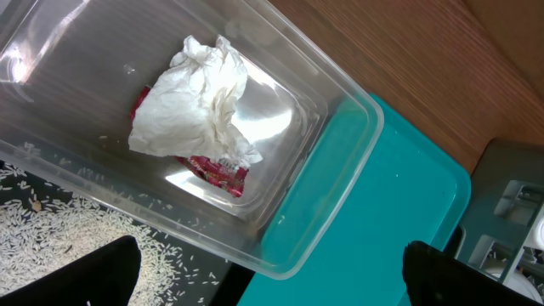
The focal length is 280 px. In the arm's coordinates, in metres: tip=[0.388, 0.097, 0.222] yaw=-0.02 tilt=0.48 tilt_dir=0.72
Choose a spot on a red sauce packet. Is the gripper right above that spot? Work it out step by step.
Red sauce packet: pixel (219, 173)
Where the gripper would land: (204, 163)
Error right in the image ≈ 0.014 m
Error up in the image ≈ -0.012 m
Image right, in the arm's axes = (cos(yaw), sin(yaw)) = (cos(-0.02), sin(-0.02)) = (1.000, -0.020)
Image up, in the arm's axes = (-sin(yaw), cos(yaw)) = (0.020, 1.000)
Move = error right · image right + error up · image up = 0.014 · (1.000, -0.020) + (-0.012) · (0.020, 1.000) = (0.014, -0.012) m
Goal = tip + move = (0.388, 0.097) + (0.014, -0.012) = (0.402, 0.085) m
Distance to move = √(0.014² + (-0.012)²) = 0.018 m
Lined up (within 0.02 m)? 0.018 < 0.02, so yes
